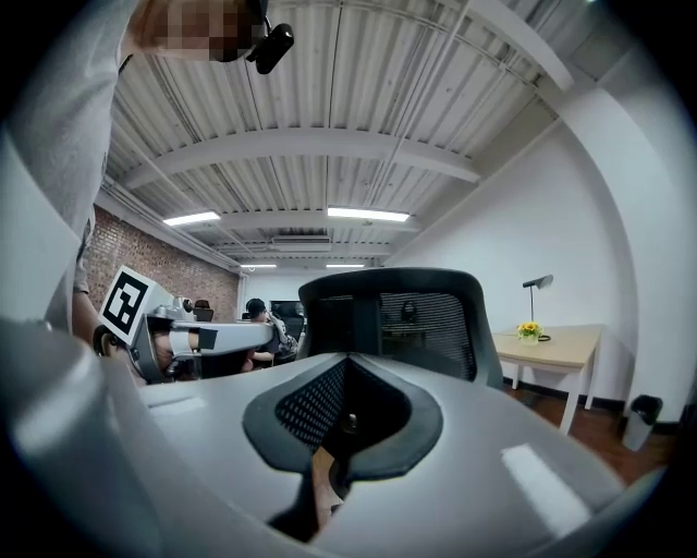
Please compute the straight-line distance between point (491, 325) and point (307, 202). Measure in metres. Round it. 3.3 m
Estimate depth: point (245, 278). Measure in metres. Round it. 4.7 m
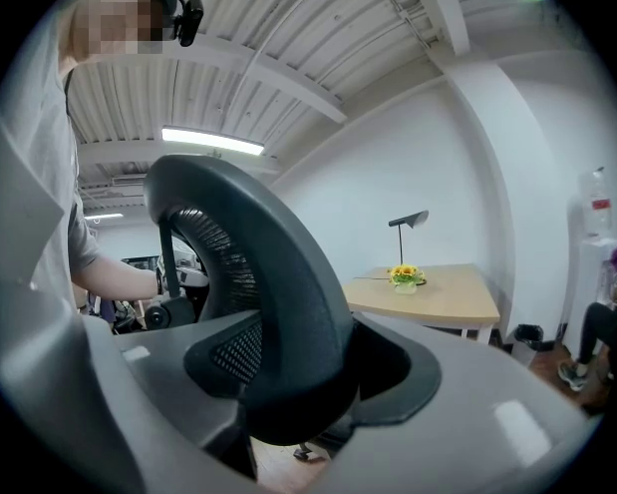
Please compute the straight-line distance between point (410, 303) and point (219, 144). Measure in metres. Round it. 2.1 m
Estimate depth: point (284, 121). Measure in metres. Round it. 1.7 m
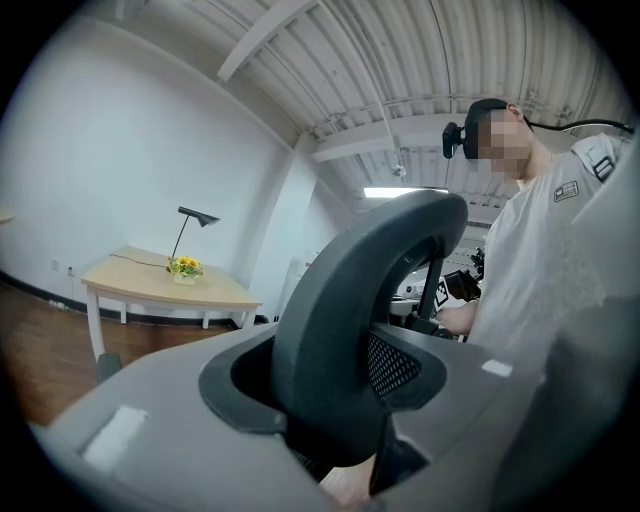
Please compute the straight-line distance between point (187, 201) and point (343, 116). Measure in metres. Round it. 2.0 m
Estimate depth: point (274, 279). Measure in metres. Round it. 1.9 m
